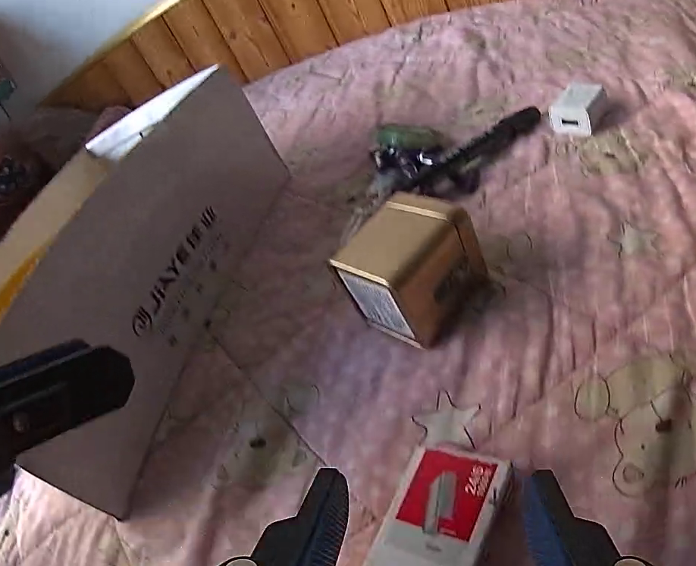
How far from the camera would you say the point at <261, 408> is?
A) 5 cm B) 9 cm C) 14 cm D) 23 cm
D) 23 cm
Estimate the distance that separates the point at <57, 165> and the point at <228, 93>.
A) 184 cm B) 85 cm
B) 85 cm
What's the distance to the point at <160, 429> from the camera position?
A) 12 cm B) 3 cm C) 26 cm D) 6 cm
C) 26 cm
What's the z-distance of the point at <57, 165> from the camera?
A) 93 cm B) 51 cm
A) 93 cm
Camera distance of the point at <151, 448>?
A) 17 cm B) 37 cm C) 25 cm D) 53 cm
C) 25 cm
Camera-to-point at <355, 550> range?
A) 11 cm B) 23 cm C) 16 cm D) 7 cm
C) 16 cm
